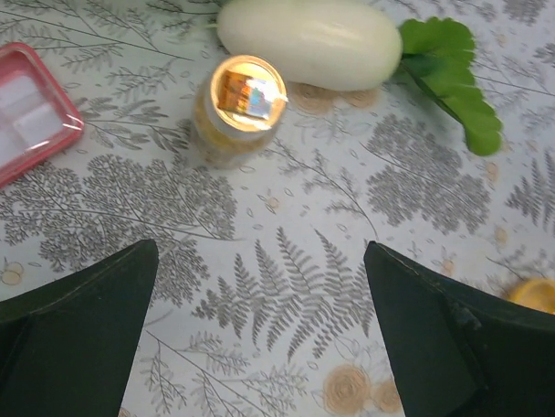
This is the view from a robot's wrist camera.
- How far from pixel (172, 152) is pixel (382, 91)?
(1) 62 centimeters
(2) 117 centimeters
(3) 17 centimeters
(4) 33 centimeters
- 3
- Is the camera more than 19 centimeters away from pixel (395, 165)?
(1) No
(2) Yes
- 2
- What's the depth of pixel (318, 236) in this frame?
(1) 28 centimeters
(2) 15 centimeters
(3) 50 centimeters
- 1
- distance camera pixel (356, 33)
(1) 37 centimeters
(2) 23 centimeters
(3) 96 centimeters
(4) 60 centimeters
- 2
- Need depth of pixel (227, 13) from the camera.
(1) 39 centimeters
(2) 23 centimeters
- 2
